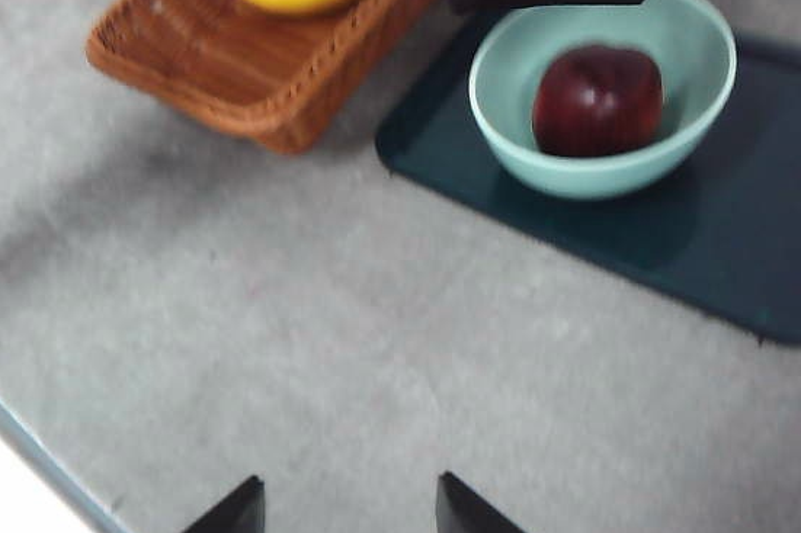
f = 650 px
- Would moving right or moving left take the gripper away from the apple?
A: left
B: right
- A
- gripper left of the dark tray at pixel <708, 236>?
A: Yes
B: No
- A
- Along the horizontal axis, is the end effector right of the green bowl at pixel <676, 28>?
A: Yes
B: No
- B
